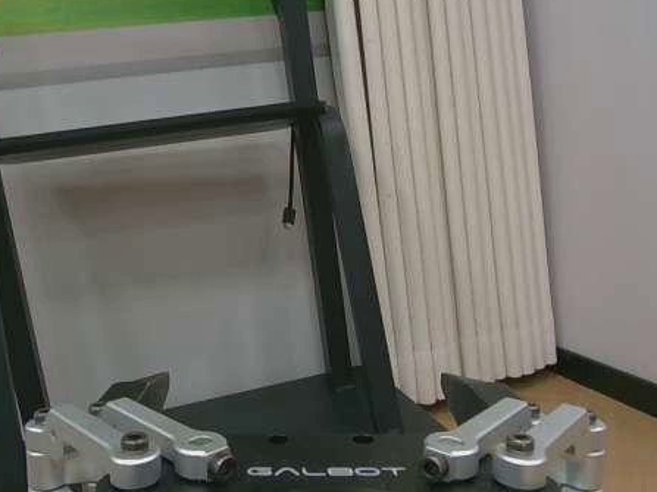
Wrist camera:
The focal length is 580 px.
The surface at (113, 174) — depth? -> About 39.3 inches.
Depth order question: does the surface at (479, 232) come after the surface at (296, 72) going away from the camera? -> Yes.
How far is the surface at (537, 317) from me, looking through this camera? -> About 45.9 inches.
